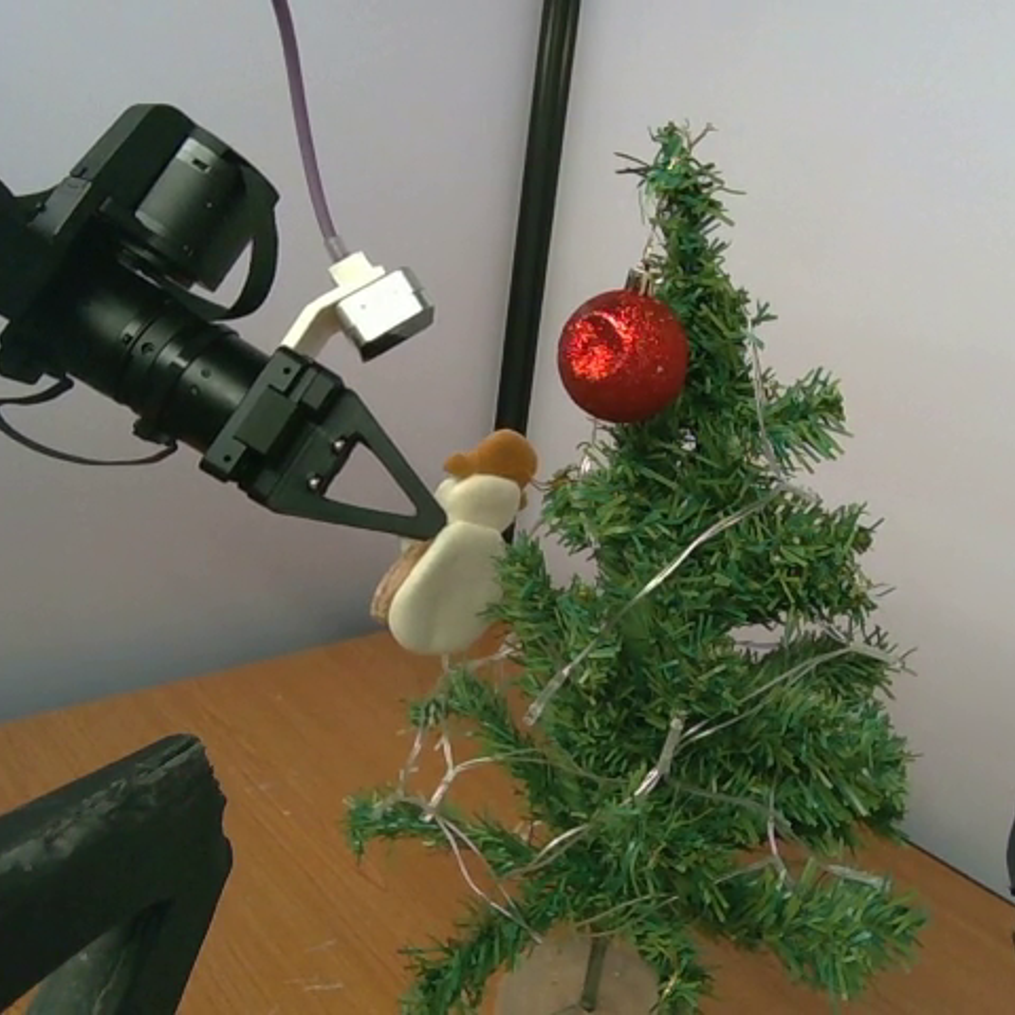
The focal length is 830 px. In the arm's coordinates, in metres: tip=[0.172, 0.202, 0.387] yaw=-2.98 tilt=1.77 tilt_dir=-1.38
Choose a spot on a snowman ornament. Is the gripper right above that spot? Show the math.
Snowman ornament: at (451, 576)
Spot straight below the gripper: below the picture
Gap right in the picture ≈ -0.069 m
Gap up in the picture ≈ 0.300 m
Picture right, in the arm's axes = (cos(yaw), sin(yaw)) = (cos(-2.98), sin(-2.98)) = (-0.987, -0.161)
Picture up, in the arm's axes = (-sin(yaw), cos(yaw)) = (0.161, -0.987)
Move = gap right × picture right + gap up × picture up = -0.069 × (-0.987, -0.161) + 0.300 × (0.161, -0.987) = (0.116, -0.285) m
Goal = tip + move = (0.172, 0.202) + (0.116, -0.285) = (0.288, -0.083) m
Length of the move = √(0.116² + (-0.285)²) = 0.308 m
Lined up (within 0.02 m)? 0.308 ≥ 0.02, so no
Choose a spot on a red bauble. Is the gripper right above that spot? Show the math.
Red bauble: at (620, 356)
Spot straight below the gripper: below the picture
Gap right in the picture ≈ -0.006 m
Gap up in the picture ≈ 0.211 m
Picture right, in the arm's axes = (cos(yaw), sin(yaw)) = (cos(-2.98), sin(-2.98)) = (-0.987, -0.161)
Picture up, in the arm's axes = (-sin(yaw), cos(yaw)) = (0.161, -0.987)
Move = gap right × picture right + gap up × picture up = -0.006 × (-0.987, -0.161) + 0.211 × (0.161, -0.987) = (0.040, -0.207) m
Goal = tip + move = (0.172, 0.202) + (0.040, -0.207) = (0.212, -0.005) m
Length of the move = √(0.040² + (-0.207)²) = 0.211 m
Lined up (within 0.02 m)? 0.211 ≥ 0.02, so no
